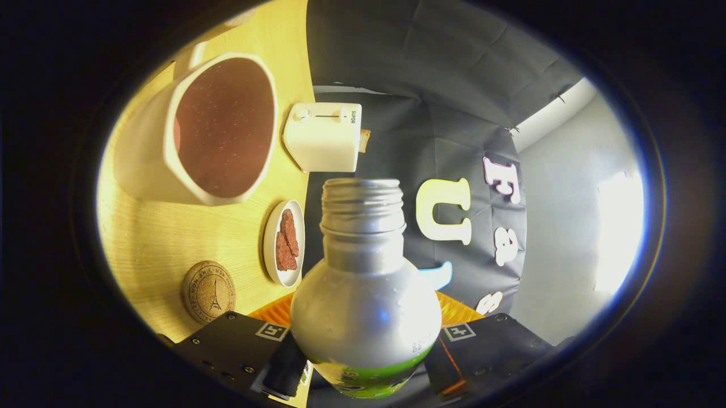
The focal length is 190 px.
distance the orange ribbed mat at (272, 311) and the white toaster at (324, 137)
about 329 mm
quick check: the white toaster at (324, 137) or the orange ribbed mat at (272, 311) closer to cam?
the orange ribbed mat
Please compare point (409, 240) and point (291, 195) and say which is nearer to the camera.
point (291, 195)
What is the depth value of point (243, 248)?
about 205 mm
